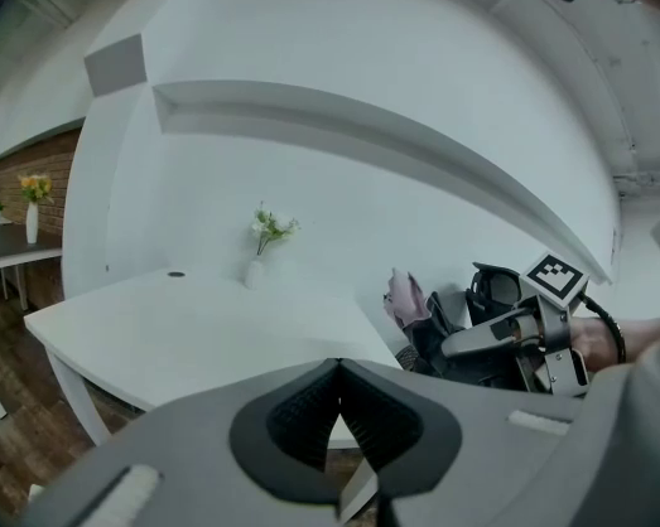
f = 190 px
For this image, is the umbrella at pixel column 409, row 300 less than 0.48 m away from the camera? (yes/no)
Yes.
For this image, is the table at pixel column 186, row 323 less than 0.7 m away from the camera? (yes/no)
Yes.
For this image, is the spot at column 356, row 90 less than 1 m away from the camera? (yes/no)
Yes.
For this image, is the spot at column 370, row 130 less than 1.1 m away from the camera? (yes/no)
Yes.
